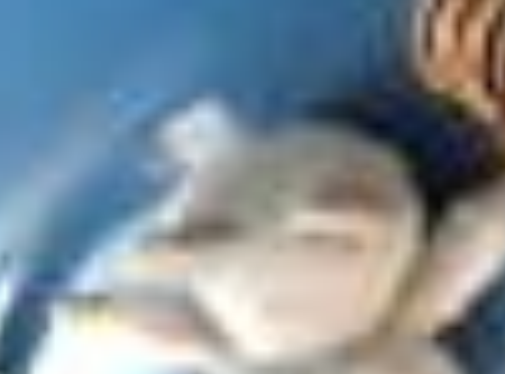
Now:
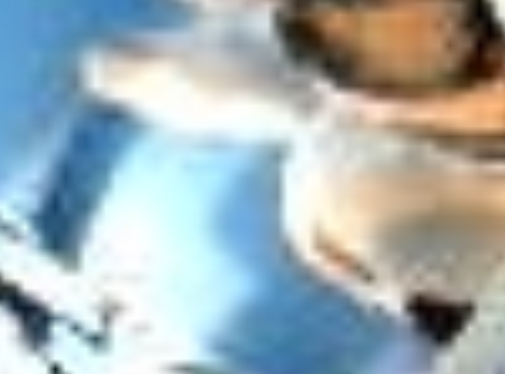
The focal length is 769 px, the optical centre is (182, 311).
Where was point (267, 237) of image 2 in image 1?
out of view
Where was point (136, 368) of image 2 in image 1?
out of view
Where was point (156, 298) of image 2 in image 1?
out of view
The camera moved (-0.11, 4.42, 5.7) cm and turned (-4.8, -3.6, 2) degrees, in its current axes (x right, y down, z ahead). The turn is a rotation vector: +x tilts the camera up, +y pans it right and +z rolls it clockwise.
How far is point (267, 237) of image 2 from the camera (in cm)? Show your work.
In image 1: out of view, so can't triangulate
Depth by eye: about 29.4 cm
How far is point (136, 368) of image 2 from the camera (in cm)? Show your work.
In image 1: out of view, so can't triangulate
Depth by eye: about 44.5 cm
